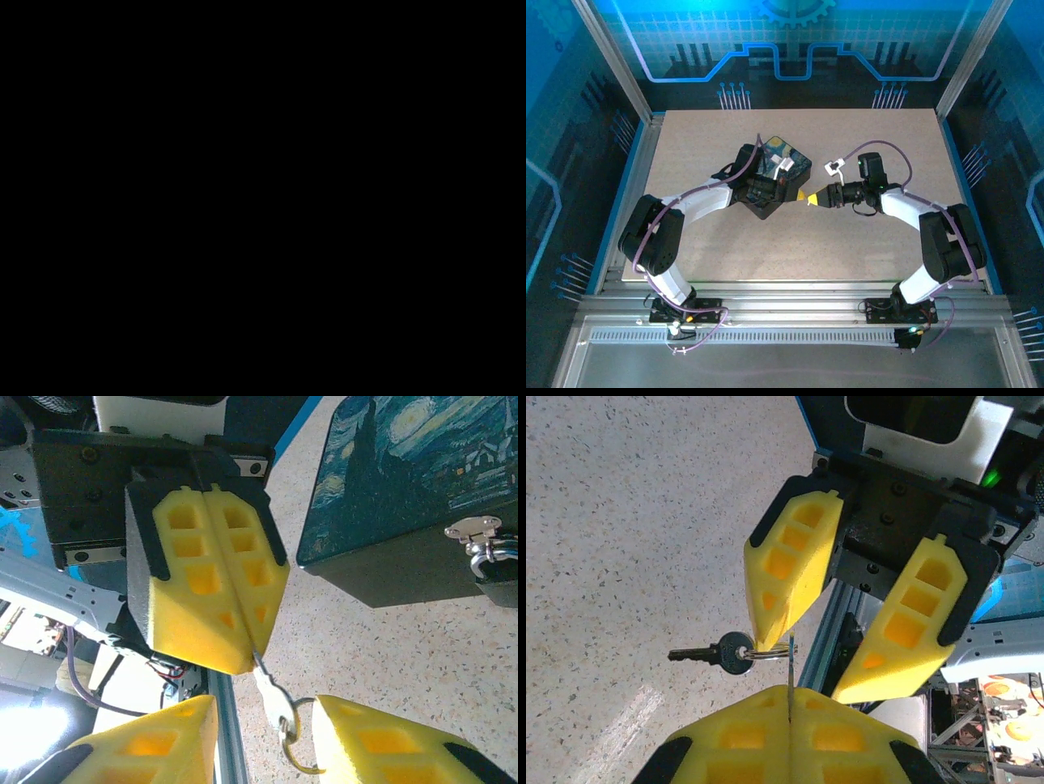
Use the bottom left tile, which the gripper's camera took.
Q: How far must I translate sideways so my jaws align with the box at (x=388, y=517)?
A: 7.2 cm right
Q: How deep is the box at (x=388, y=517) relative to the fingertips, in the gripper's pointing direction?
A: 11.4 cm
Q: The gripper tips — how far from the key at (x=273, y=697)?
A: 0.5 cm
